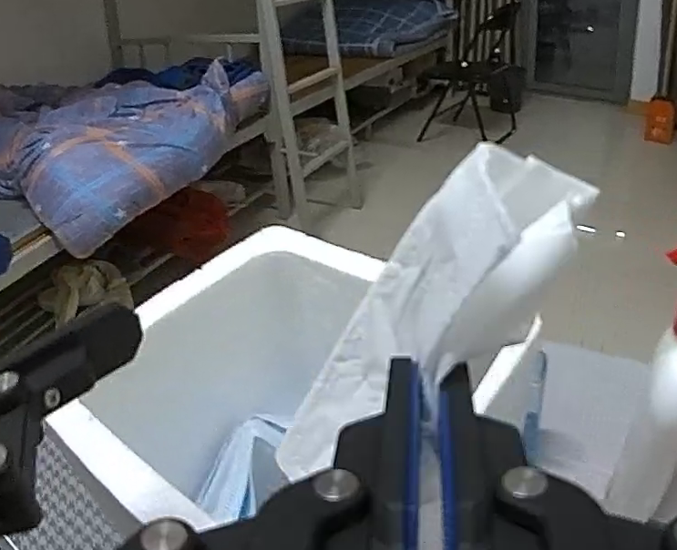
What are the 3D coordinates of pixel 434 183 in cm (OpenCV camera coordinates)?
(42.5, -40.9, 245.1)

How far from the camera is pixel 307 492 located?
7.9 cm

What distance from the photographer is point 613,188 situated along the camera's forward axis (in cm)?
229.4

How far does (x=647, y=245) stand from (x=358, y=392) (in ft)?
6.876

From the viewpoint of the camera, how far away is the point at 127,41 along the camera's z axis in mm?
2289

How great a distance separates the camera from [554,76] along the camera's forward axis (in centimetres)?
348.2

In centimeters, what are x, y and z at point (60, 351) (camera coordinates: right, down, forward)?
(-7.4, 2.1, 13.4)

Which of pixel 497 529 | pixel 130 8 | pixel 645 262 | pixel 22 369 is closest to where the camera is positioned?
pixel 497 529

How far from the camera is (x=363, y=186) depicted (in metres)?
2.480

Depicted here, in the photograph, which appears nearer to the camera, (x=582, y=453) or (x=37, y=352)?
(x=37, y=352)

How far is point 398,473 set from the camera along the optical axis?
0.083 m

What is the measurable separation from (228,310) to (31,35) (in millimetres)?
2311

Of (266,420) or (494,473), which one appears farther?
(266,420)

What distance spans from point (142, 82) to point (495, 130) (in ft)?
6.325

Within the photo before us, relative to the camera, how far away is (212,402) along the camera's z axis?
309 millimetres

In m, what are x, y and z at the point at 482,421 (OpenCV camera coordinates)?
(0.026, 0.027, 0.097)

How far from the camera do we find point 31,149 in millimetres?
1342

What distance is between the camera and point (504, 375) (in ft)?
0.703

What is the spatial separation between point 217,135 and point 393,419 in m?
1.544

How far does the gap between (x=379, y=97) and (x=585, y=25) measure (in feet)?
4.978

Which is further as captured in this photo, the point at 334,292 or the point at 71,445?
the point at 334,292

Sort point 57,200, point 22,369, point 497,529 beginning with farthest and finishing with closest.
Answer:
point 57,200, point 22,369, point 497,529

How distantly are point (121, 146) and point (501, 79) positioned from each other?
237.2cm
